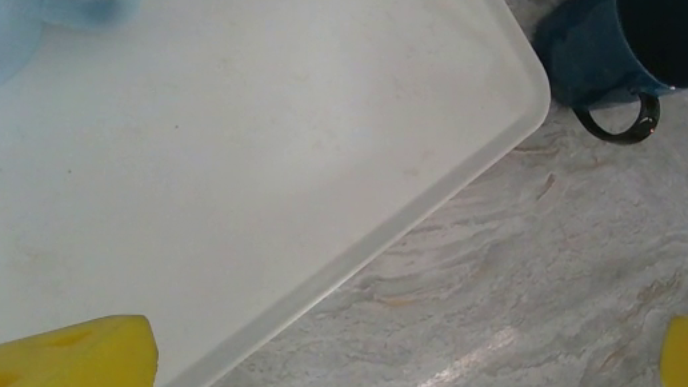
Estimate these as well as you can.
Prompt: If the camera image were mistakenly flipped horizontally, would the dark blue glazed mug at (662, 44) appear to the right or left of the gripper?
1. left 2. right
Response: 1

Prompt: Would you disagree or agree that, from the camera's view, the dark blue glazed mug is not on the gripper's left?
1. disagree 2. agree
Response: 2

